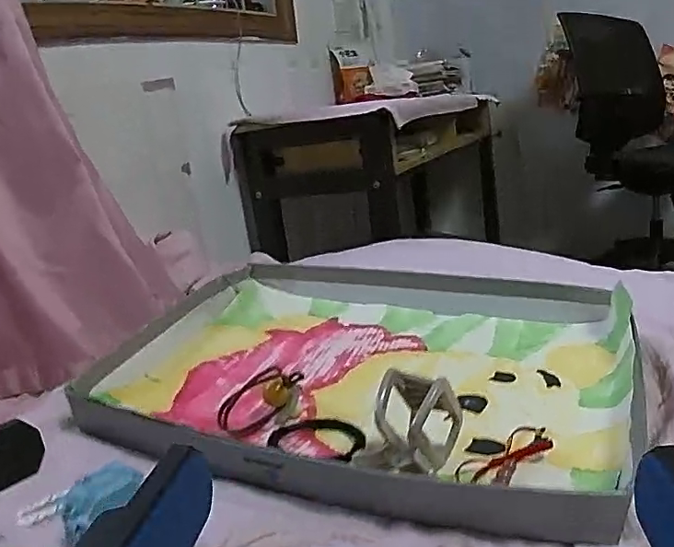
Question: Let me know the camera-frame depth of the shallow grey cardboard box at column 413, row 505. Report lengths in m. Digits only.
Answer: 0.25

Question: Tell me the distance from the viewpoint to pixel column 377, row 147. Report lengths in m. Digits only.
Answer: 1.16

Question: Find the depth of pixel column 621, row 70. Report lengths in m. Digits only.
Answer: 1.66

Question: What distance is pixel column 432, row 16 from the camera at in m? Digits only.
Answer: 2.12

